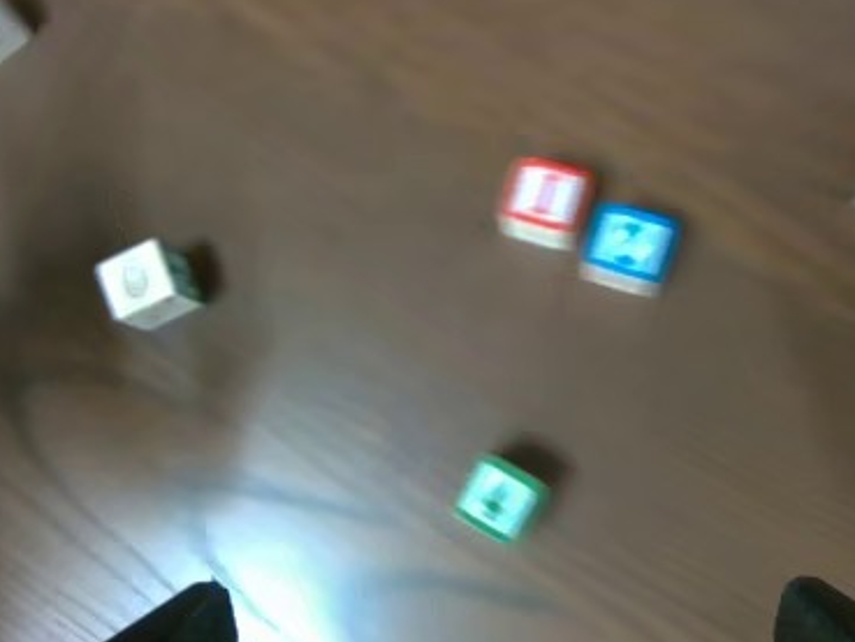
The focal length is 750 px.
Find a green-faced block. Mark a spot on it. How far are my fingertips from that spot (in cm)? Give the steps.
Where the fingertips would meet: pixel (494, 639), depth ~ 9.5 cm
Green-faced block: pixel (499, 501), depth ~ 31.9 cm
Forward = object depth - fingertip depth = 31.9 - 9.5 = 22.4 cm
Right of the fingertips ~ 0.2 cm
Down from the fingertips ~ 2.4 cm
Distance = sqrt(forward**2 + right**2 + down**2) = sqrt(22.4**2 + 0.2**2 + 2.4**2) = 22.5 cm
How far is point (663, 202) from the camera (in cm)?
36.0
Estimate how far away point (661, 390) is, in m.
0.35
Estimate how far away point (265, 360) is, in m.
0.37
